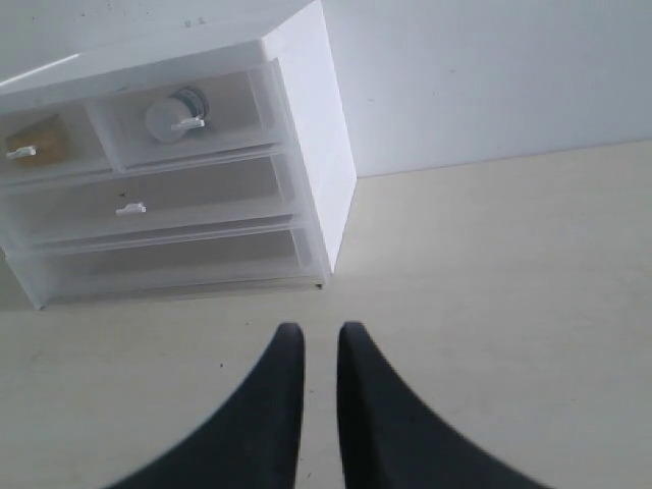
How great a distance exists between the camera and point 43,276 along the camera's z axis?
1.855 ft

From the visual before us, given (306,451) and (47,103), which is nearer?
(306,451)

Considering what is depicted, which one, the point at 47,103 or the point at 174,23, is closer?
the point at 47,103

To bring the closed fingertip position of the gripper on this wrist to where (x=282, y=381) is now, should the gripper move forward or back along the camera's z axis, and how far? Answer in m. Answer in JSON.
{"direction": "back", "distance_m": 0.033}

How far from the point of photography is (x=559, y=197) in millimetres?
536

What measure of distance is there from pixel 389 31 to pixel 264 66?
0.802 feet

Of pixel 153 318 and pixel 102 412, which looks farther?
pixel 153 318

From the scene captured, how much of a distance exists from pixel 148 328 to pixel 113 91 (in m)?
0.224

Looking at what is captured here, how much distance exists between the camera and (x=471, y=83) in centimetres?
59.9

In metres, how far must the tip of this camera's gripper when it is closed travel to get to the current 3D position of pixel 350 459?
0.029

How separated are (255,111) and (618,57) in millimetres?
414

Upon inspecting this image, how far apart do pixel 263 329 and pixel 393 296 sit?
12.0 cm

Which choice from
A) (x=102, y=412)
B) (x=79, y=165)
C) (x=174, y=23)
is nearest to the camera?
(x=102, y=412)

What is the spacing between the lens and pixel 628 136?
602 millimetres

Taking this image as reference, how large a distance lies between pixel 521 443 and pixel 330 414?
12.2cm

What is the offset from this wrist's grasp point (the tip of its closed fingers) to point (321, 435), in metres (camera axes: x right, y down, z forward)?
(-0.002, 0.108, 0.215)

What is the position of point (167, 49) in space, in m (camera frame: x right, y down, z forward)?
(-0.152, -0.170, 0.490)

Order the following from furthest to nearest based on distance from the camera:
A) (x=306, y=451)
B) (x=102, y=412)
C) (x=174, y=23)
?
(x=174, y=23)
(x=102, y=412)
(x=306, y=451)

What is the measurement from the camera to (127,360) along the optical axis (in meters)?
0.455

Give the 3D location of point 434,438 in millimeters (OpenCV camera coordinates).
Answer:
(16, 30, 72)

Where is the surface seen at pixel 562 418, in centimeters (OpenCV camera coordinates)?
(14.4, 11.7, 30.6)

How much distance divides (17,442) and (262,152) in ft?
0.990

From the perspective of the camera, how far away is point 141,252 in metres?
0.531

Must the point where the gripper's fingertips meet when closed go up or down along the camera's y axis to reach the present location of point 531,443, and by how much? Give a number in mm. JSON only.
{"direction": "down", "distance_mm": 96}

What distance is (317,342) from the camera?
41.7 cm

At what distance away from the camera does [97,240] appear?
52.7 cm

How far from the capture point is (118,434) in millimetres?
377
